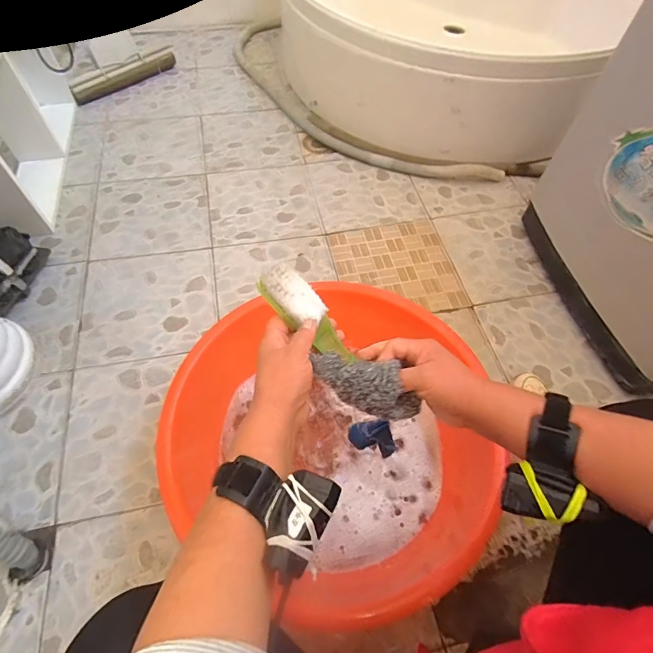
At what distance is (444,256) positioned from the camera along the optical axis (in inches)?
40.86

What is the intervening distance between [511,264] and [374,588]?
2.584 ft

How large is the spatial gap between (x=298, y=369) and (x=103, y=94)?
1420 millimetres

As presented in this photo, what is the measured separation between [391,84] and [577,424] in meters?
1.101

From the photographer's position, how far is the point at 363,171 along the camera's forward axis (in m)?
1.194

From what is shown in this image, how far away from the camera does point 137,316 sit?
872 millimetres

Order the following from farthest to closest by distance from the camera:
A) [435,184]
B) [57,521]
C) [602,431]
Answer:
[435,184], [57,521], [602,431]

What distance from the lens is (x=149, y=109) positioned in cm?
128.9

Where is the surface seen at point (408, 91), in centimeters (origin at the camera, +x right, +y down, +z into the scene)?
(22.8, -65.6, 112.5)

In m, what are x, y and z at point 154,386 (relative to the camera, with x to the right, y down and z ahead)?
(-0.342, 0.120, 0.798)

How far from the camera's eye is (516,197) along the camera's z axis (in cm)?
115.7

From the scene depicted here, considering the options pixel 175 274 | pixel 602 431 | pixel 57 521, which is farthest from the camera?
pixel 175 274

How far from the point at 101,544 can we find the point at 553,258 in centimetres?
110.6

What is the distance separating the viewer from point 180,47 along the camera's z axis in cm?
149.9

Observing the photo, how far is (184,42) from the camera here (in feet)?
5.003

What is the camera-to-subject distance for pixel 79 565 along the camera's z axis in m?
0.638

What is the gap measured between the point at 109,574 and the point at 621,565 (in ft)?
2.277

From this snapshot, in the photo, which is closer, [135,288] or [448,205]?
[135,288]

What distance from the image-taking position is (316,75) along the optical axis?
48.42 inches

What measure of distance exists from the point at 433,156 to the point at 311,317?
3.350 feet

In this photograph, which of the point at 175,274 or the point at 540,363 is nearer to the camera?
the point at 540,363

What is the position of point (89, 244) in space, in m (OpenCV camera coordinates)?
(-0.568, -0.195, 0.962)
